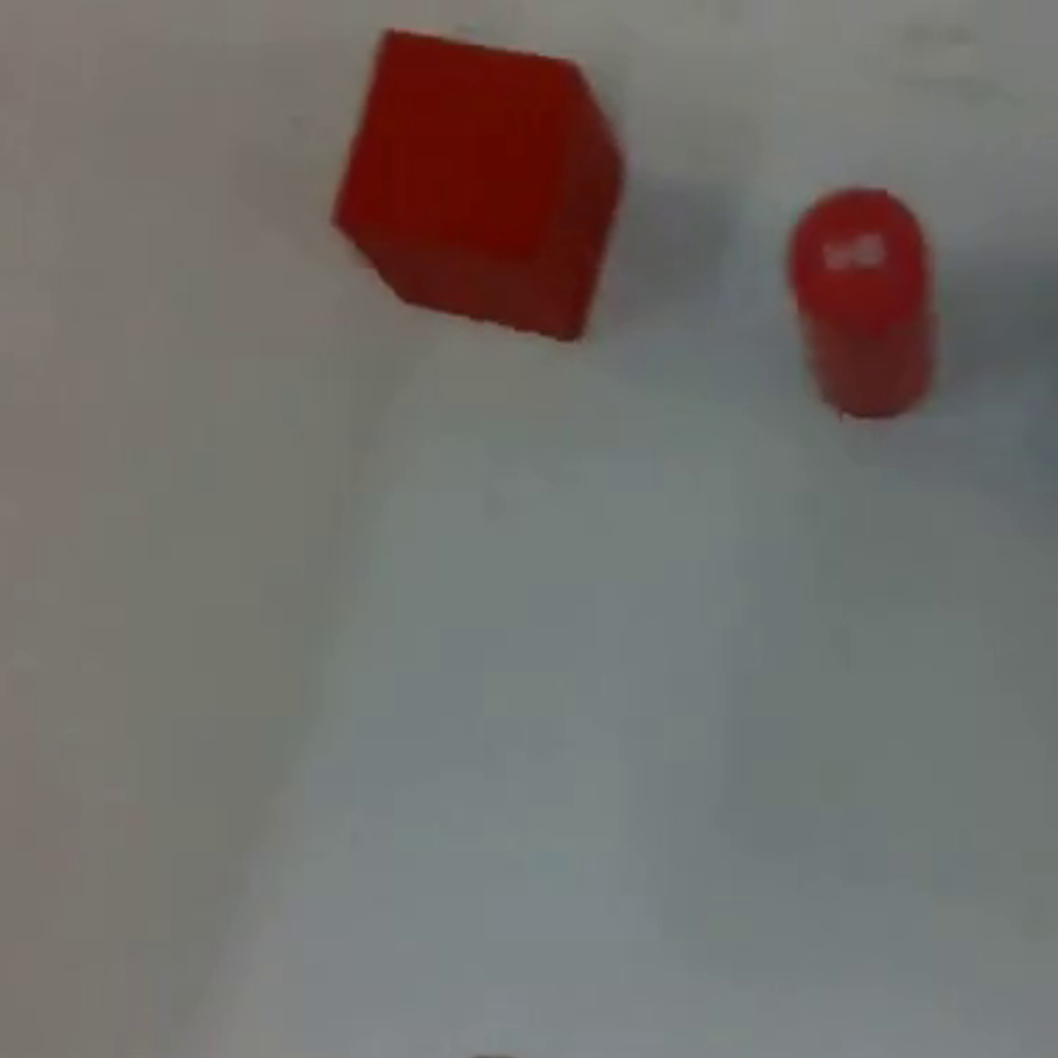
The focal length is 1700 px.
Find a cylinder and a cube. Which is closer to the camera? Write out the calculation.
Cylinder: at (857, 258), depth: about 32.4 cm
Cube: at (485, 174), depth: about 37.1 cm
Compare the depths: 32.4 < 37.1
Answer: cylinder
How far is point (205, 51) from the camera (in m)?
0.457
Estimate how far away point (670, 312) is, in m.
0.416
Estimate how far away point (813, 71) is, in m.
0.422
